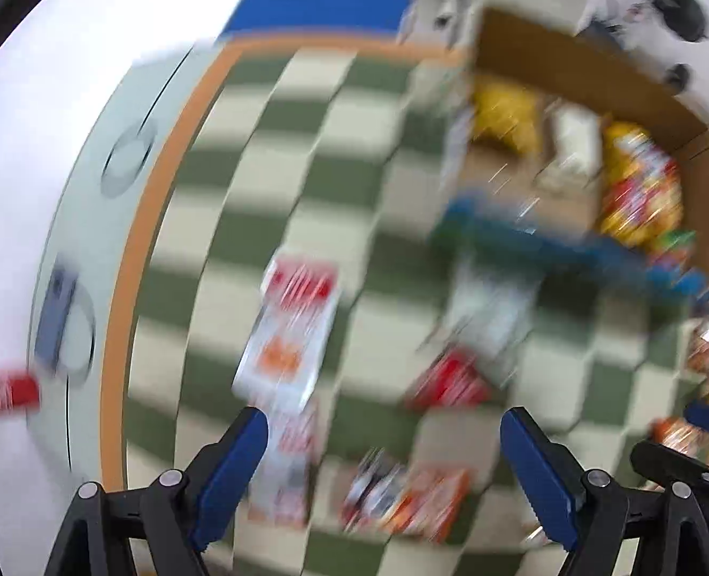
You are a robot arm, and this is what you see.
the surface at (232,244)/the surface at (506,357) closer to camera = surface at (506,357)
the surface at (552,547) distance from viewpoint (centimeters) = 22.7
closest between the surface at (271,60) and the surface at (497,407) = surface at (497,407)
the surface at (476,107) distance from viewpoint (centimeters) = 27.3
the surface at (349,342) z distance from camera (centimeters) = 27.9
